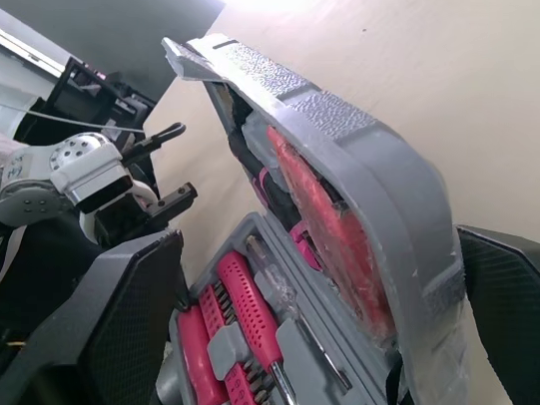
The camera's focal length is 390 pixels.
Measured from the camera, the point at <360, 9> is 345 mm away.
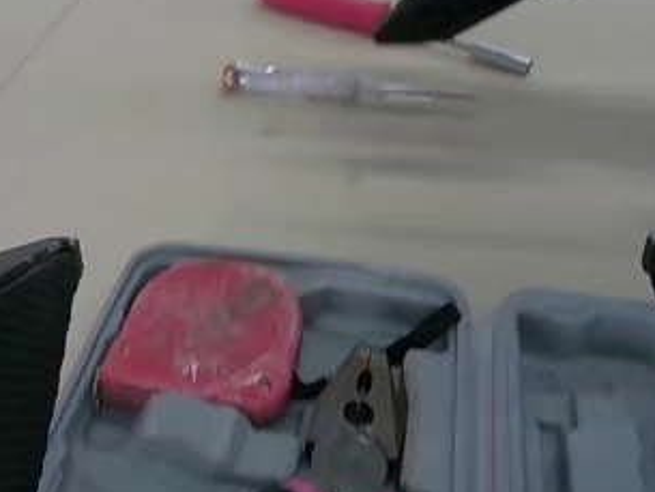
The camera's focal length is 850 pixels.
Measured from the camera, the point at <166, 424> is 267 mm away.
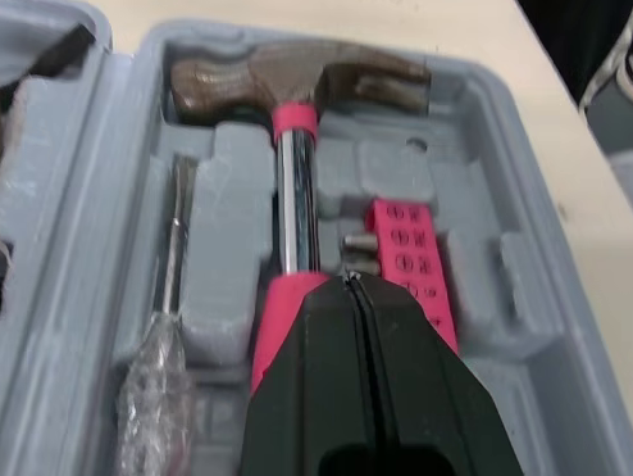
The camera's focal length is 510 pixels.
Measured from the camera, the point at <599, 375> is 116 mm away.
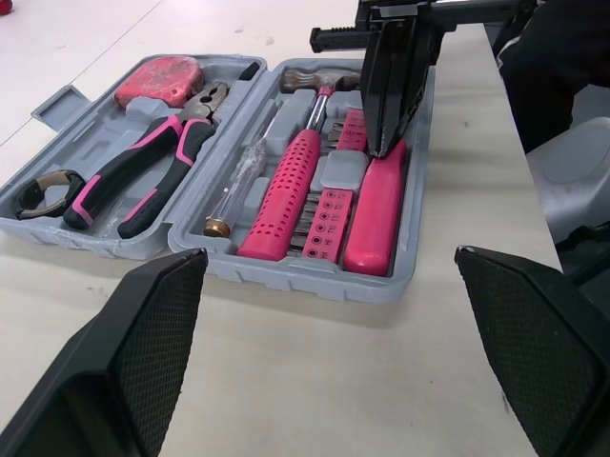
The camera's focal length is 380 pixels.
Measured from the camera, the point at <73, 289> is 206 mm away.
